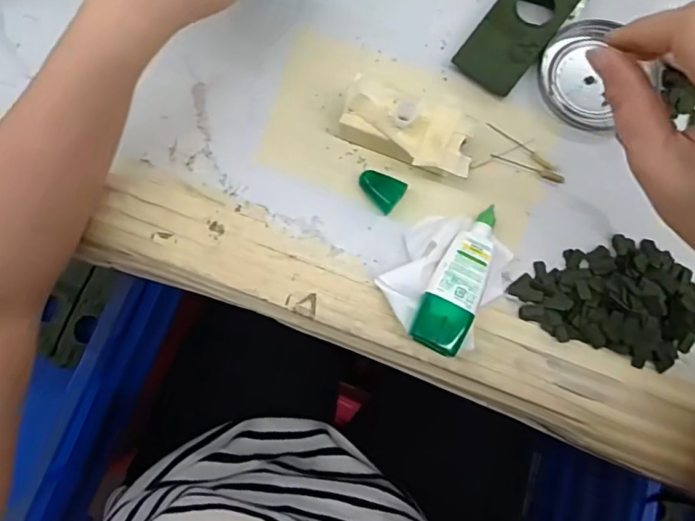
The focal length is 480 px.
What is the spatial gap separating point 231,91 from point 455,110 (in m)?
0.16

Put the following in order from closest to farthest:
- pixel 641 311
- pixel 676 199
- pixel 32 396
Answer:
1. pixel 676 199
2. pixel 641 311
3. pixel 32 396

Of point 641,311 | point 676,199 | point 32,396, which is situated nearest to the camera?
point 676,199

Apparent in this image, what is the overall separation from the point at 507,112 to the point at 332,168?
0.13 m

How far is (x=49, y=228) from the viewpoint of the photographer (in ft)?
0.91

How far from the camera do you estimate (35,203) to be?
0.26 metres

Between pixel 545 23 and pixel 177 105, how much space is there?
26.9 cm

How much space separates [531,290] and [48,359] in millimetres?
425

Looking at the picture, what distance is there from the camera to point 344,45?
0.34 m

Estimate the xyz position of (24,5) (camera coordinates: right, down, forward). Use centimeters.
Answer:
(-25.6, -20.2, 35.1)

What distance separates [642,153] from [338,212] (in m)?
0.18

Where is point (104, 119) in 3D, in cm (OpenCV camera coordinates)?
(-14.1, -8.2, 26.7)

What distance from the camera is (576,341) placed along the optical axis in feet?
1.04

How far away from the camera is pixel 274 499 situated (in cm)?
37.6

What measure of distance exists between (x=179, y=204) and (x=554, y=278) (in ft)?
0.84

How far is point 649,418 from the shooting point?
0.31 m

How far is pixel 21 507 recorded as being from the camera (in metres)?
0.40

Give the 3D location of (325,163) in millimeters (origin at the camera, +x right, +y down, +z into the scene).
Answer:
(-15, -69, 334)

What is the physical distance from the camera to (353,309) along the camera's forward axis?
1.069 feet

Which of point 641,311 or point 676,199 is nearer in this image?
point 676,199

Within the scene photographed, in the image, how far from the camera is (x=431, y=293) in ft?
0.99

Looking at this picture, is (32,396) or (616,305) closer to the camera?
(616,305)

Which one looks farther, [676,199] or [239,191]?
[239,191]
